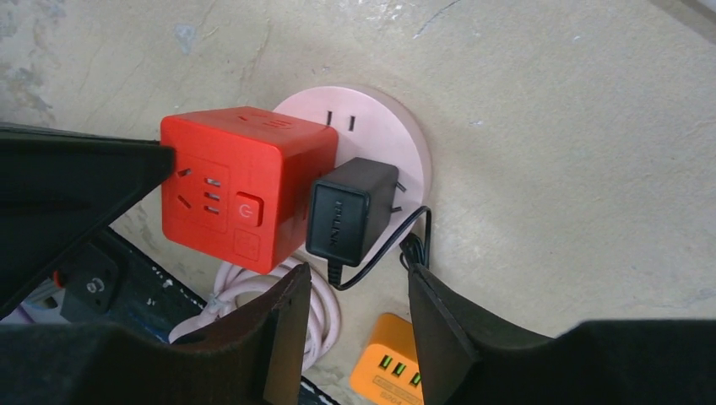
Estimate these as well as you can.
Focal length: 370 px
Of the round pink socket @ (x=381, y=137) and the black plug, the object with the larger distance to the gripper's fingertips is the round pink socket.
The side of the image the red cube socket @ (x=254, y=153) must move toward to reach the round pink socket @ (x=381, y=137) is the right.
